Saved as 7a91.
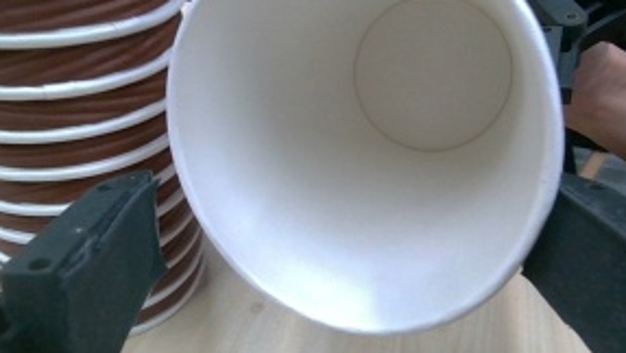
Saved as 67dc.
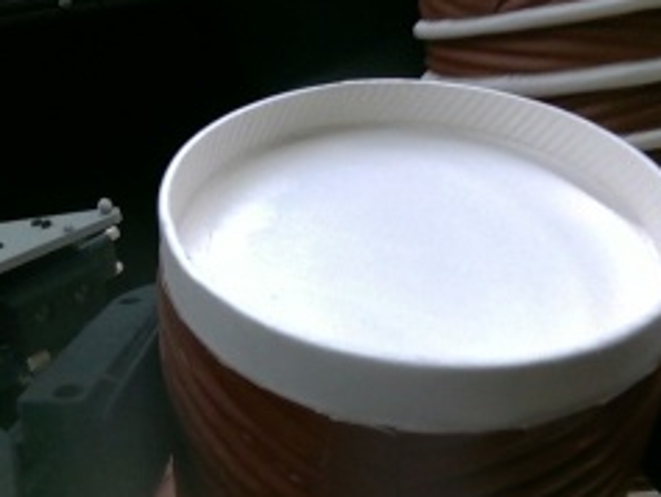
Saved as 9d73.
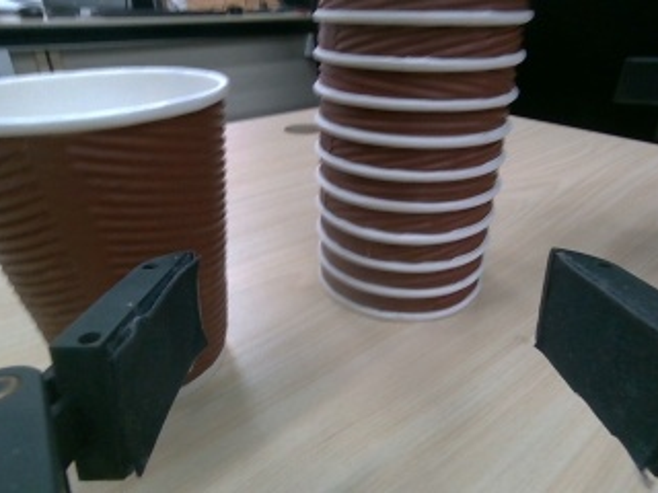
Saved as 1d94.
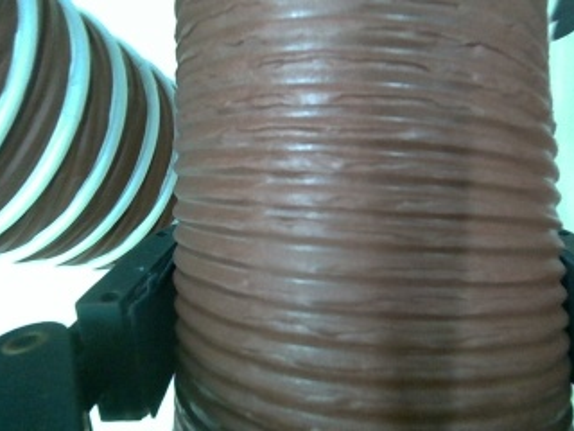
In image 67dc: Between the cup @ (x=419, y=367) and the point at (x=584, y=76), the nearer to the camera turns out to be the cup @ (x=419, y=367).
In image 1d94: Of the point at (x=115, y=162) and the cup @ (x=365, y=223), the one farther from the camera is the point at (x=115, y=162).
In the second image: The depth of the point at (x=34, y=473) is 2.5 inches.
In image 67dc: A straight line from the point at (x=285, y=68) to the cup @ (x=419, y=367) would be 52.4 inches long.
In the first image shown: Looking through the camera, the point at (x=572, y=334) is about 8.5 inches away.
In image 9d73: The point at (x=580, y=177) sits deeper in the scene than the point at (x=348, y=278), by 6.8 inches.
